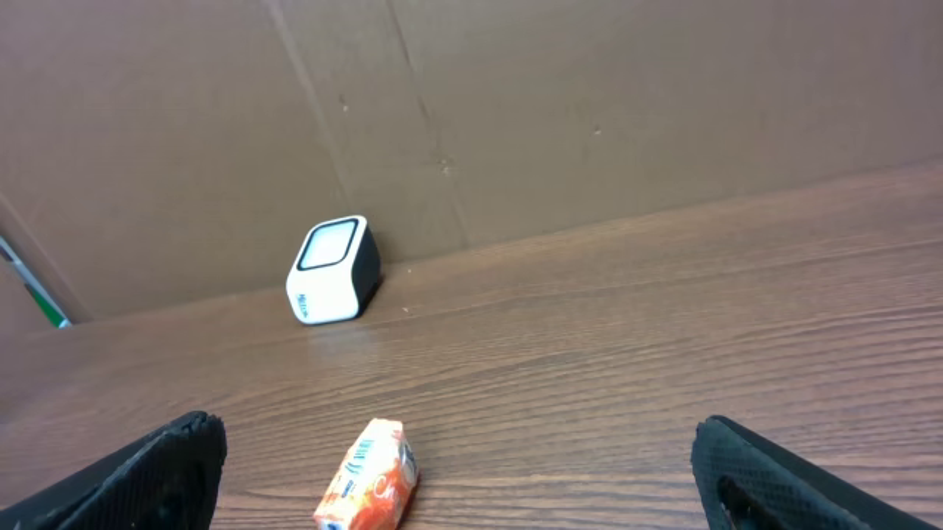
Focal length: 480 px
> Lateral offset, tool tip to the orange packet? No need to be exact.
About 6 centimetres left.
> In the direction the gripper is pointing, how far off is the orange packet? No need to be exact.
Roughly 13 centimetres ahead of the tips.
